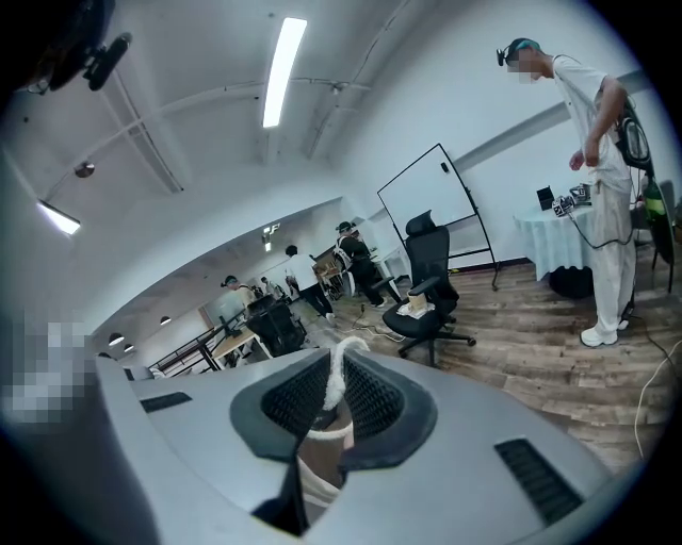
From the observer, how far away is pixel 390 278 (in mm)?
1479

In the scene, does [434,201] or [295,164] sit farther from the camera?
[295,164]

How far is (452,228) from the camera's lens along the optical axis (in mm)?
1882

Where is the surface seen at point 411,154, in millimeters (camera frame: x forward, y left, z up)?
(1775, -979, 1539)

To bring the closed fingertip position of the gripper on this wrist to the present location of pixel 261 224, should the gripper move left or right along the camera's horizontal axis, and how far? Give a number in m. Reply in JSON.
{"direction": "left", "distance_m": 1.234}

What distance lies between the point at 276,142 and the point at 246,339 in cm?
304.0

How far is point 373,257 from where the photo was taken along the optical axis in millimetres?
2865

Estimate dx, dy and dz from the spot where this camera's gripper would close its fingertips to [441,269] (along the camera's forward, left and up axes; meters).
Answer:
(0.996, -0.792, 0.048)

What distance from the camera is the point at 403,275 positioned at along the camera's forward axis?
3.14m

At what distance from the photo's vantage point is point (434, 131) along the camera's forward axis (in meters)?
1.38

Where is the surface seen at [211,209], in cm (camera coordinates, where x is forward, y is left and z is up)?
(205.8, 201.5, 95.3)

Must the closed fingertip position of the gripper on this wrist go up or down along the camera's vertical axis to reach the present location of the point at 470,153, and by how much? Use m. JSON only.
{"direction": "up", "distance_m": 1.340}

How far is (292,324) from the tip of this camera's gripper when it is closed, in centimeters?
197.3

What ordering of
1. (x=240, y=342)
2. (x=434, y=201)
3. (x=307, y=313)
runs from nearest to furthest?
(x=434, y=201) < (x=240, y=342) < (x=307, y=313)

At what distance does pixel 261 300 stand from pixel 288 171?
2.38 m

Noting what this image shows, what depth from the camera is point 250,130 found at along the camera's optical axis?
1762 mm

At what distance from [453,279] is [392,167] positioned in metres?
1.89

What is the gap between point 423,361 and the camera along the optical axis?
3.817 feet

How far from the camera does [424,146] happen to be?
1579 millimetres

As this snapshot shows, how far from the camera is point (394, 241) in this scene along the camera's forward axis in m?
2.87

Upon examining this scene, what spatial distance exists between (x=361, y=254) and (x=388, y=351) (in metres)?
1.48

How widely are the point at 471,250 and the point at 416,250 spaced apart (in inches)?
44.62

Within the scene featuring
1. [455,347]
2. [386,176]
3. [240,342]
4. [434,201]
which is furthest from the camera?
[386,176]

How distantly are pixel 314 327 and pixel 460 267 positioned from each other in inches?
113.69

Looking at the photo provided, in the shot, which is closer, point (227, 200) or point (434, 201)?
point (434, 201)

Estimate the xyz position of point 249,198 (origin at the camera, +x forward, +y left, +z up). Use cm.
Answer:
(233.6, 147.5, 117.6)

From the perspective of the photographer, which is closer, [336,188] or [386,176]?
[386,176]
